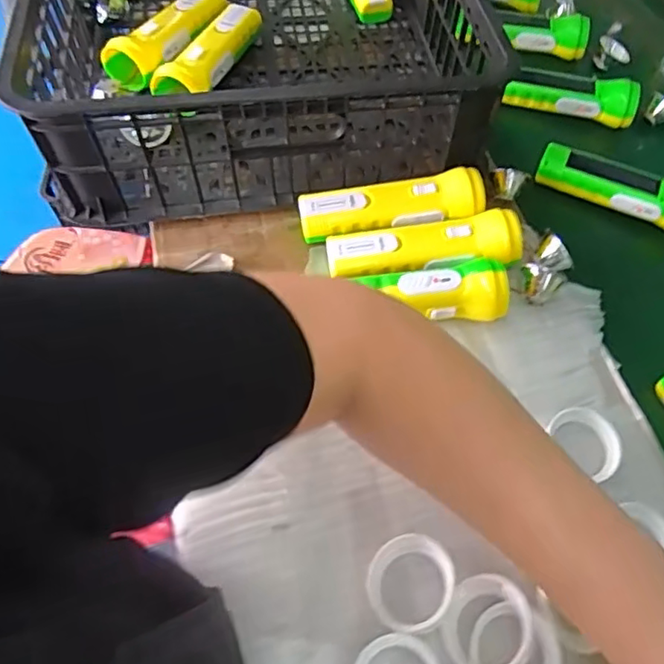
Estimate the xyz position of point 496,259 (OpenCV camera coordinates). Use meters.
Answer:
(0.136, -0.061, 0.465)

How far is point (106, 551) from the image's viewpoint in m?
0.211

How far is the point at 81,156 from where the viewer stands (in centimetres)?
44.7

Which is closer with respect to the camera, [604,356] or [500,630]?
[500,630]

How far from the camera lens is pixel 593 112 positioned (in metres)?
0.561

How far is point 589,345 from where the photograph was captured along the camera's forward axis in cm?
46.7

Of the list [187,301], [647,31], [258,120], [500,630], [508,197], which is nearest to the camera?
[187,301]

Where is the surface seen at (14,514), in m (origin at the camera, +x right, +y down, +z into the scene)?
(-0.082, 0.046, 0.176)

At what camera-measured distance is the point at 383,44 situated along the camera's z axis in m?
0.629

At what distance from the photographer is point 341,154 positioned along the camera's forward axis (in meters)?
0.561

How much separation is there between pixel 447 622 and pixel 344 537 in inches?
3.18

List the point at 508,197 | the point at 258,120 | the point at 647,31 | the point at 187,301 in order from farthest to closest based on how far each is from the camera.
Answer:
the point at 647,31
the point at 508,197
the point at 258,120
the point at 187,301

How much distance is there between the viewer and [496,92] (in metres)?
0.428

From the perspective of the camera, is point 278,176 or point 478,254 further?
point 278,176

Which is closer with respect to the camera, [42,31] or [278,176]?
[42,31]

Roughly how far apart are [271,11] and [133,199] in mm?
294

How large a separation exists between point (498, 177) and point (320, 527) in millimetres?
327

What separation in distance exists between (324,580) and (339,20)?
56.4cm

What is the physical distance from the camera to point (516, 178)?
0.515 metres

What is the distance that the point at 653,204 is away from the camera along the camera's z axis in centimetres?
50.0

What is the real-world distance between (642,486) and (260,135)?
1.257 feet

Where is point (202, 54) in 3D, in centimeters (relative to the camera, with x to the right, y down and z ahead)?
(-12.3, -26.6, 54.5)

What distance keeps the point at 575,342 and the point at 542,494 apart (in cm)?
21.1
